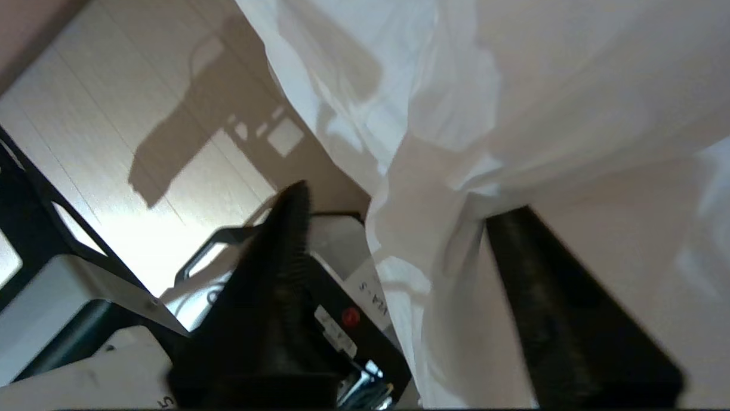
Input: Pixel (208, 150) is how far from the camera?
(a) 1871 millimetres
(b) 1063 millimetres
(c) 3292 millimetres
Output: b
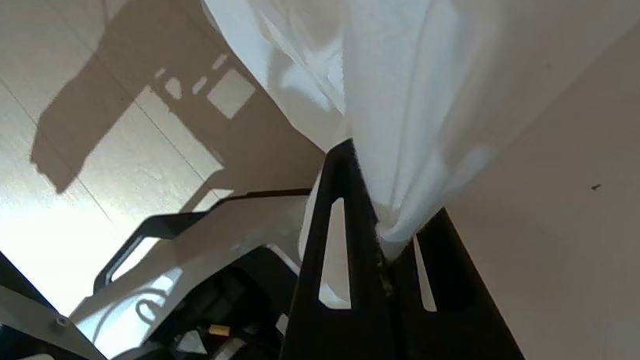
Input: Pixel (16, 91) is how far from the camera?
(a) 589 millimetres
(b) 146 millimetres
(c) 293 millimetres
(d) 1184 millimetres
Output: d
